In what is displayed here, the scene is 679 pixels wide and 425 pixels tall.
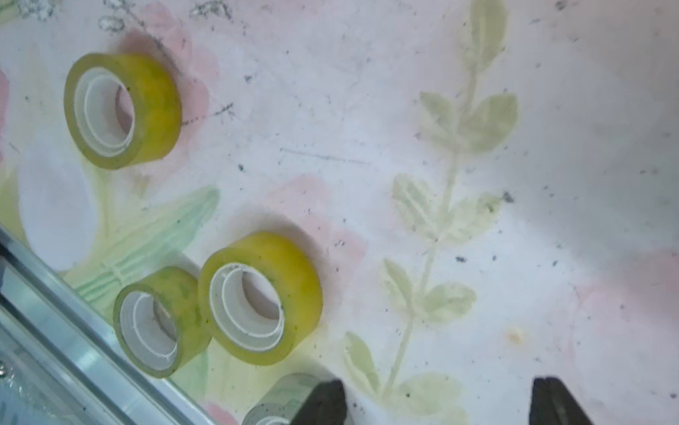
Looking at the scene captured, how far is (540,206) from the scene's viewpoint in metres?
0.142

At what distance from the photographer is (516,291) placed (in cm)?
15.5

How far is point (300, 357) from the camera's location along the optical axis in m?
0.214

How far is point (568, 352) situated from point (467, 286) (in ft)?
0.135

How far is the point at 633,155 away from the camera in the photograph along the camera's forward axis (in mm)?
123

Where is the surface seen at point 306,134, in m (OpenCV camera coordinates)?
(-0.012, -0.030, 0.181)

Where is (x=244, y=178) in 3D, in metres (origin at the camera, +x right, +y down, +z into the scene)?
(-0.038, -0.015, 0.203)

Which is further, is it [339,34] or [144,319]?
[144,319]

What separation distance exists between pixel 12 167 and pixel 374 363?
0.222 meters

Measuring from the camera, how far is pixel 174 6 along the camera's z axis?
0.197 m

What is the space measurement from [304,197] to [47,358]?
0.687 ft

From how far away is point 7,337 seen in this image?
1.056 feet

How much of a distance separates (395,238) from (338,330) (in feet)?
0.162

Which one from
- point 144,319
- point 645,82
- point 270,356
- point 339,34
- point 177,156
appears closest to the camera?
point 645,82

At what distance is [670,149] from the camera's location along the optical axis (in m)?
0.117

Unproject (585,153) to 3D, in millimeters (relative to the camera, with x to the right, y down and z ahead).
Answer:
(79, -17, 130)

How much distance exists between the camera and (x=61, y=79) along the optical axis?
24.3 cm

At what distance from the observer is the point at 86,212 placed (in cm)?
26.0

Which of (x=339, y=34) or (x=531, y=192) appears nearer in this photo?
(x=531, y=192)

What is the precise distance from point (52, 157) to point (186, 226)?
8.9 centimetres

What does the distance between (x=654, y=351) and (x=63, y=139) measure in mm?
278

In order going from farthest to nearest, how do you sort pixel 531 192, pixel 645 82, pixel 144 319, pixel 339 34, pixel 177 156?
pixel 144 319 > pixel 177 156 > pixel 339 34 > pixel 531 192 > pixel 645 82

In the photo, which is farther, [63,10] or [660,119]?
[63,10]
